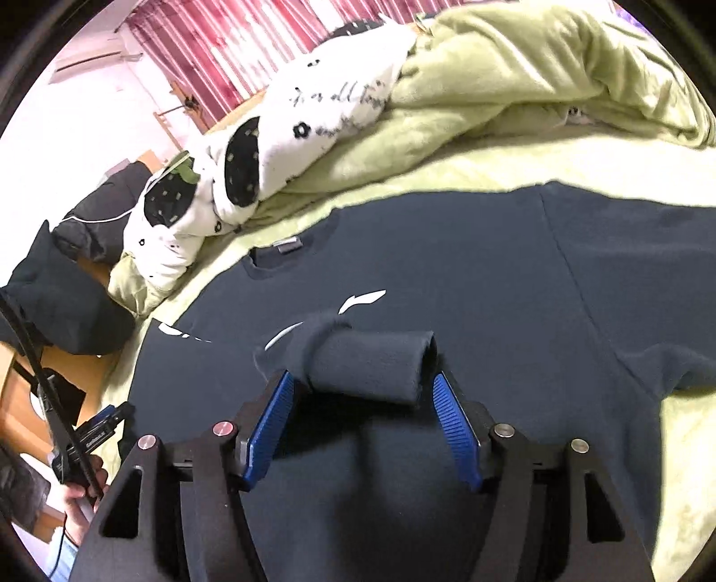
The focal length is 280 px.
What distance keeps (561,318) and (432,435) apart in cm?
11.2

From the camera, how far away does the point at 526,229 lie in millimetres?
200

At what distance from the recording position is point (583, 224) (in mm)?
175

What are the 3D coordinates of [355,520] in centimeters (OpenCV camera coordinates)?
(-0.5, 13.0, 13.0)

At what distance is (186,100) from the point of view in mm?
1458

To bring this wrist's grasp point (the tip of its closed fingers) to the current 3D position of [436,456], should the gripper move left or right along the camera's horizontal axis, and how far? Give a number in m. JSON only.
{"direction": "right", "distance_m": 0.041}

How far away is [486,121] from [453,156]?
3.20 inches

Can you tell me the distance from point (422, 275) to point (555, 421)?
154 millimetres

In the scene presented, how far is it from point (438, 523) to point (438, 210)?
272 millimetres

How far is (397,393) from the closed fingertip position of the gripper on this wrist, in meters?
0.02

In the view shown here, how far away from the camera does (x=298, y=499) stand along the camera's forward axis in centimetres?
15.3

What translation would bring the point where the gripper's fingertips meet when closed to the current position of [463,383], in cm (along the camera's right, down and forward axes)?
(6.1, 1.2, 2.9)

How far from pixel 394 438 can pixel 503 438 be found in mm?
99

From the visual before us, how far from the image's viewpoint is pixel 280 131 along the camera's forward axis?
32.6 centimetres

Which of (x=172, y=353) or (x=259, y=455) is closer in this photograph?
(x=259, y=455)

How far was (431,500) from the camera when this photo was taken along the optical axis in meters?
0.12

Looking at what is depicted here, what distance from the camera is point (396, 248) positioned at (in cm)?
26.4

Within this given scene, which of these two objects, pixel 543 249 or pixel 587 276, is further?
pixel 543 249

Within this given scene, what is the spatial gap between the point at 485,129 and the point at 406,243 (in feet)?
0.91

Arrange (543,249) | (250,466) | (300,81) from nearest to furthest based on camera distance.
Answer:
(250,466) < (543,249) < (300,81)

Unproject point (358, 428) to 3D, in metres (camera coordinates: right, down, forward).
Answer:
(-0.003, 0.082, 0.171)

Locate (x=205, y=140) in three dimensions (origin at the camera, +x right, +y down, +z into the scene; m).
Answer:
(-0.330, -0.342, 0.429)

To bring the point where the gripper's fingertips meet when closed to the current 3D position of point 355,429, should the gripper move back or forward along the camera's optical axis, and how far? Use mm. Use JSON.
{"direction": "forward", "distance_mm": 43}

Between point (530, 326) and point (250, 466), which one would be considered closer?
point (250, 466)

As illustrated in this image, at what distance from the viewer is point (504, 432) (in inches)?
2.83

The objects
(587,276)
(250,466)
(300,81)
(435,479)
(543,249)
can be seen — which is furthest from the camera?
(300,81)

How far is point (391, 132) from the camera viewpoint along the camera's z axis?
343 mm
